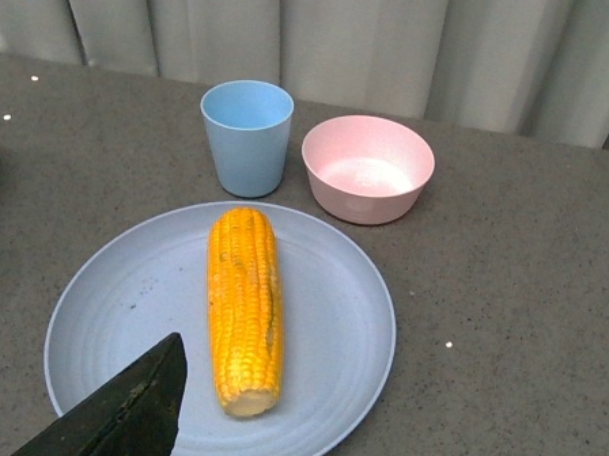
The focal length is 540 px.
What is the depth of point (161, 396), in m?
0.086
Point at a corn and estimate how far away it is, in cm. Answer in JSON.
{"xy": [246, 301], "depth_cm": 34.7}
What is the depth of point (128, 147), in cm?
52.7
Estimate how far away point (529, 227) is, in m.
0.505
